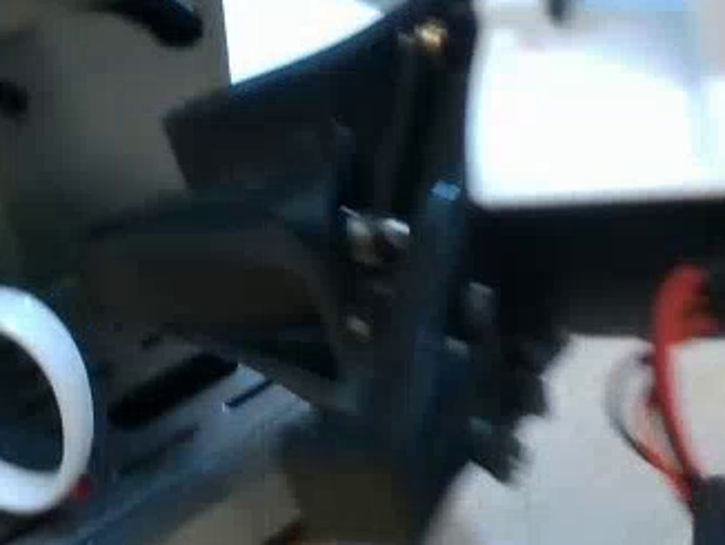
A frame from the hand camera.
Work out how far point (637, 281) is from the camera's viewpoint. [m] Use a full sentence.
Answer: The range from the camera to point (637, 281) is 0.225 meters.
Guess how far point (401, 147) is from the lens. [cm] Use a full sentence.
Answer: Looking through the camera, point (401, 147) is about 24.1 centimeters away.
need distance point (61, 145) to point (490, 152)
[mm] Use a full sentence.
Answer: The vector from point (61, 145) to point (490, 152) has a length of 294 millimeters.
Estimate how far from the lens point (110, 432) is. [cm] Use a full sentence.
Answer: Looking through the camera, point (110, 432) is about 45.1 centimeters away.
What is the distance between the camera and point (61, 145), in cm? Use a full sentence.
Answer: The z-distance from the camera to point (61, 145) is 48.2 centimeters.
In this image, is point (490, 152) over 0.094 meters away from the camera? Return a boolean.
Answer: True
